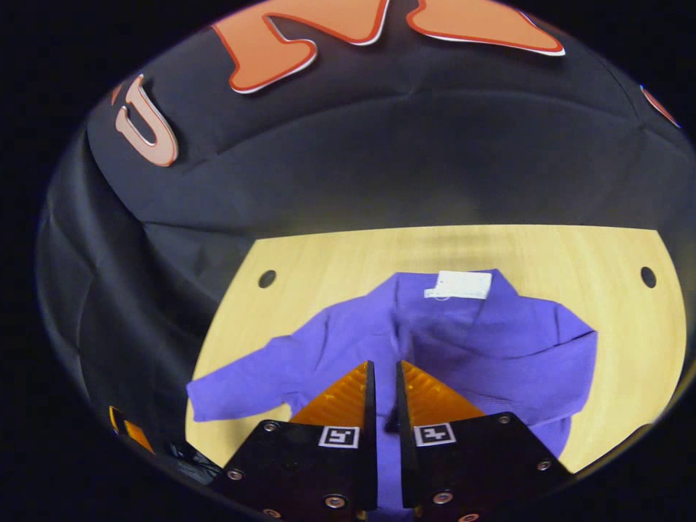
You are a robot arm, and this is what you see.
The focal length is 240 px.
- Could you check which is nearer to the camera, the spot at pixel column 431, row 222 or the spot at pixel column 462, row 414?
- the spot at pixel column 462, row 414
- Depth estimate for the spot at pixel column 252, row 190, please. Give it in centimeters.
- around 38.9 centimetres
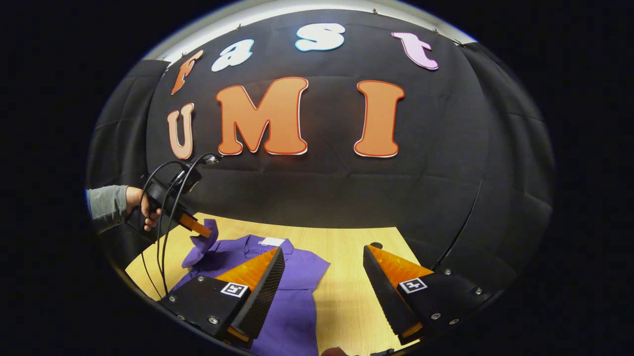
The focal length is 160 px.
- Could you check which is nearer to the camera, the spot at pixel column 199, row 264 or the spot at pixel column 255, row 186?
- the spot at pixel column 199, row 264
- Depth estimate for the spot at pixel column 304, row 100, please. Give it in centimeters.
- around 42.4 centimetres
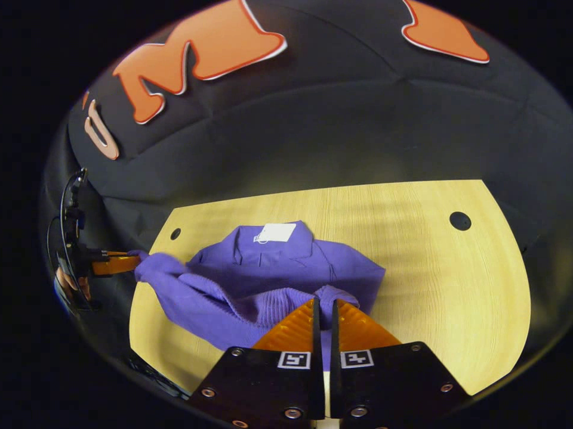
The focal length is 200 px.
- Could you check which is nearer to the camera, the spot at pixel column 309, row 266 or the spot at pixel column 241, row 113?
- the spot at pixel column 241, row 113
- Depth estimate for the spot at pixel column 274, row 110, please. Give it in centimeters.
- around 26.9 centimetres
